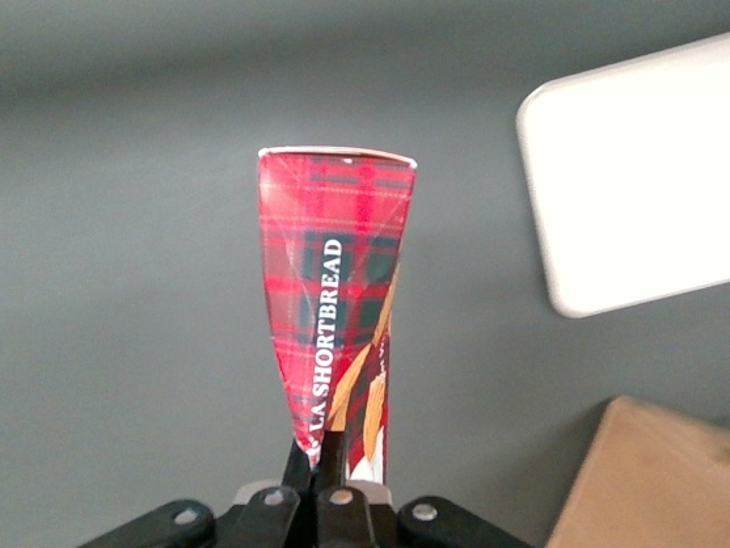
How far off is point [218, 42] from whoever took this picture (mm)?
560 mm
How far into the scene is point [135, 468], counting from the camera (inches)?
25.2 in
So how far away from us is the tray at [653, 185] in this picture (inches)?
22.9 in
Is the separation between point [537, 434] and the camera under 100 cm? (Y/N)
Y
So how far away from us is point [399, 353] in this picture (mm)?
615 mm
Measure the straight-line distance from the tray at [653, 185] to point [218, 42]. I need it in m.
0.511 m
